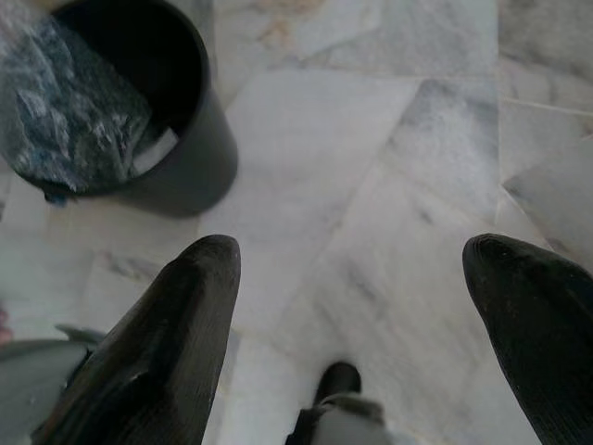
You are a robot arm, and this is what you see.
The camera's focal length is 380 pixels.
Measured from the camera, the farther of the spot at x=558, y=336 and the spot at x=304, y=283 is the spot at x=304, y=283.
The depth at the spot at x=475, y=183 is 26.4 inches.
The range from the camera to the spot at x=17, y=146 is 18.5 inches.
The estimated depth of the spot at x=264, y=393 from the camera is 25.1 inches.
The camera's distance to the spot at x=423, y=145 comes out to 27.1 inches.
